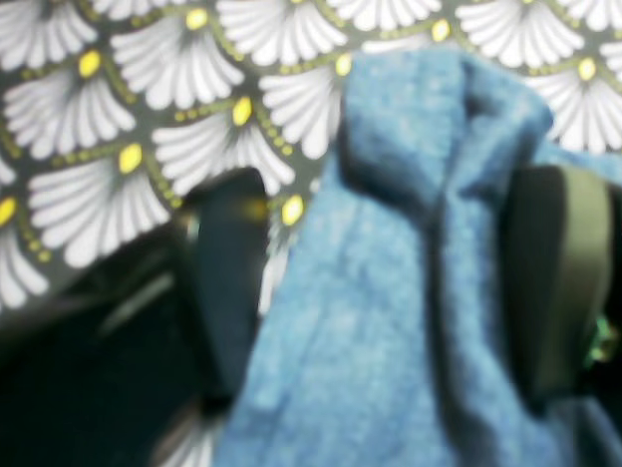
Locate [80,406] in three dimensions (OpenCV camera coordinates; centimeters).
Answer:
(-2.8, 2.2, 7.3)

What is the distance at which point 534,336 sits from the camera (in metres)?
0.09

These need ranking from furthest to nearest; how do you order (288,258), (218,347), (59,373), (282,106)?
1. (282,106)
2. (288,258)
3. (218,347)
4. (59,373)

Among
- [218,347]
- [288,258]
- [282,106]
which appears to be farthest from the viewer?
[282,106]

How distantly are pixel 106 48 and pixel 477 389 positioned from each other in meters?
0.12

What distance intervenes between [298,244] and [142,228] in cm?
3.7

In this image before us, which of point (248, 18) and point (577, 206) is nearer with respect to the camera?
point (577, 206)

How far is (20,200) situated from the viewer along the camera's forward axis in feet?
0.43

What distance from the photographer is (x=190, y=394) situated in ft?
0.31

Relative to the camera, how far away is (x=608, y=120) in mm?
124

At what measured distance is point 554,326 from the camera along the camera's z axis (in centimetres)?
8.1

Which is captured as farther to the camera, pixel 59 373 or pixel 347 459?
pixel 347 459

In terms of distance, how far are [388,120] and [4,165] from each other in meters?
0.09

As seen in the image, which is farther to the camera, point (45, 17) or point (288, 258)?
point (45, 17)

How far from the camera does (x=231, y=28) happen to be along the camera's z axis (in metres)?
0.14

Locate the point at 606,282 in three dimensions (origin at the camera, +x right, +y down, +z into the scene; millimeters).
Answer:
(46, 8, 78)

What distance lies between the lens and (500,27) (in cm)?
13.7

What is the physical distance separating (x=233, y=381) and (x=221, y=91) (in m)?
0.07

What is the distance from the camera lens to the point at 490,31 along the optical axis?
0.449ft

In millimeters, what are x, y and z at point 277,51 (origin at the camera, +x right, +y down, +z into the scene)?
(-8, -46, 140)

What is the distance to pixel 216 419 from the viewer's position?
0.10 meters

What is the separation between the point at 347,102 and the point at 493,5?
2.09 inches

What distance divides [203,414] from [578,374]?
68 mm
